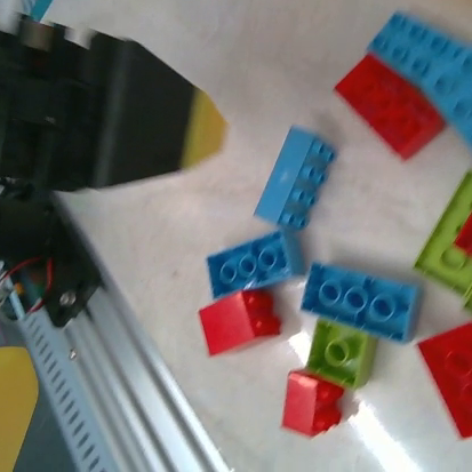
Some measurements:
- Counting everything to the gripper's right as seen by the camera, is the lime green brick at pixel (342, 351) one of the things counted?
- yes
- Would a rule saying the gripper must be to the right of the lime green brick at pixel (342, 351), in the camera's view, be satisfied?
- no
